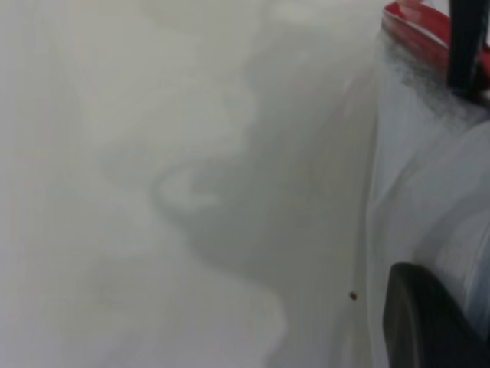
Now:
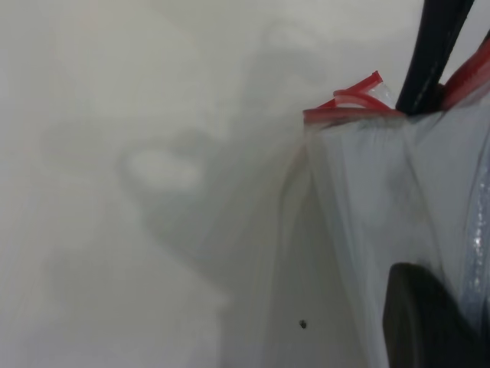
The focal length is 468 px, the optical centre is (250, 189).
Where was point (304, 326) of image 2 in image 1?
[354, 298]
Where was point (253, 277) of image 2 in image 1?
[294, 259]
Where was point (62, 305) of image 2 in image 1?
[122, 321]
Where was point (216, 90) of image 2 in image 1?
[223, 87]
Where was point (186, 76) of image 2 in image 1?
[192, 80]
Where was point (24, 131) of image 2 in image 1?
[55, 168]
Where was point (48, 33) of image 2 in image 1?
[57, 71]
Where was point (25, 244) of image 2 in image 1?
[77, 272]
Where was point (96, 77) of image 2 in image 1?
[109, 102]
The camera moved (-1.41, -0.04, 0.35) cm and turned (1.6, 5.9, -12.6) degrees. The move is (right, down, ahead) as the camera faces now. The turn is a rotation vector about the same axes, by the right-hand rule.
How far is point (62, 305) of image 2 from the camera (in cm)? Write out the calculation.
Same point in image 1: (122, 321)
Lens distortion: small
Without the rotation = (122, 321) rotated by (-1.6, -5.9, 12.6) degrees = (39, 302)
Disparity in x = 39 - 62 = -23 px
Pixels from centre = 39 - 250 = -211 px
Depth = (focal length · move right - pixels from centre · move ahead) / disparity = (468 · (-1.41) - (-211) · 0.35) / (-23) = (-659.88 - (-73.85)) / (-23) = -586.03 / (-23) = 25.5 cm
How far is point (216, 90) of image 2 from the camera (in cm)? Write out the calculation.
Same point in image 1: (223, 87)
Lens distortion: small
Without the rotation = (223, 87) rotated by (-1.6, -5.9, 12.6) degrees = (197, 91)
Disparity in x = 197 - 216 = -19 px
Pixels from centre = 197 - 250 = -53 px
Depth = (focal length · move right - pixels from centre · move ahead) / disparity = (468 · (-1.41) - (-53) · 0.35) / (-19) = (-659.88 - (-18.55)) / (-19) = -641.33 / (-19) = 33.8 cm
